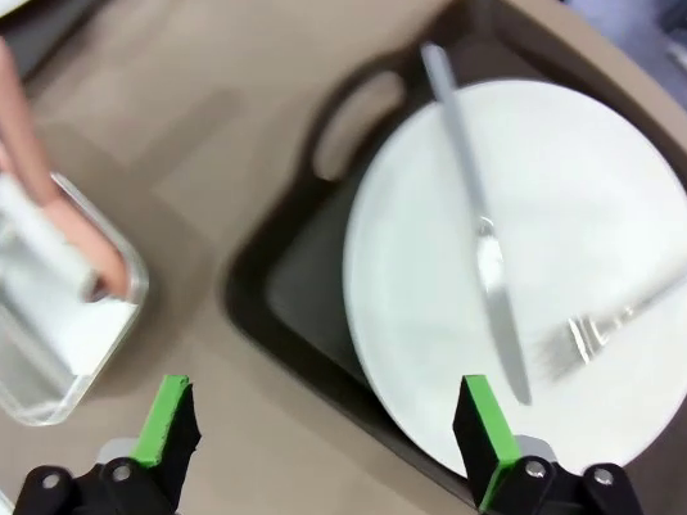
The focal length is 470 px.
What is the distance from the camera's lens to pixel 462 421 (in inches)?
4.99

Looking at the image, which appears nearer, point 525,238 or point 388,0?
point 525,238

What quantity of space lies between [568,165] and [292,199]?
0.188 metres

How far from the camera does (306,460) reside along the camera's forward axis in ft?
0.884

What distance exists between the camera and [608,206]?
0.285 meters

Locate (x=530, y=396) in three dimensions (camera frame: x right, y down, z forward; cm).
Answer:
(12.1, 8.8, 27.2)

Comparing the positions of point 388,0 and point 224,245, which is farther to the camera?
point 388,0

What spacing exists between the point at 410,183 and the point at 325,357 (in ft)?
0.387

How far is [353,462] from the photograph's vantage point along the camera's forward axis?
10.62 inches

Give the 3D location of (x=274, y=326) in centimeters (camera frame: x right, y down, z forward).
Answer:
(-4.2, 4.2, 28.1)

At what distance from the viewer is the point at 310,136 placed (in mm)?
298

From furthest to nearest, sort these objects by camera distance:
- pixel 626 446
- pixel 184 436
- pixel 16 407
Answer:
pixel 626 446 > pixel 16 407 > pixel 184 436

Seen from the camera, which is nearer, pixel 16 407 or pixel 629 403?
pixel 16 407

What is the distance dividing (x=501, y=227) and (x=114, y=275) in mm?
232

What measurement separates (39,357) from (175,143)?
179 millimetres

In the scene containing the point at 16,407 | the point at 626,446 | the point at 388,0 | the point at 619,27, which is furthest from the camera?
the point at 619,27

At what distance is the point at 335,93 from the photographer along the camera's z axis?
11.92 inches

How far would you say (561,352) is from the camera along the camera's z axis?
278mm

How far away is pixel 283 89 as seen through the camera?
30.2 centimetres

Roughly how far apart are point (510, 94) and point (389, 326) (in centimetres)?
17.3

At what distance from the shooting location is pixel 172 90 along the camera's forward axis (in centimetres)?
30.1

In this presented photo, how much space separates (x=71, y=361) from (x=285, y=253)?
16.8 cm

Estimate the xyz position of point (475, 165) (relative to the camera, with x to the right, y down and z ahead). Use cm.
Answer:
(8.4, -5.9, 28.5)
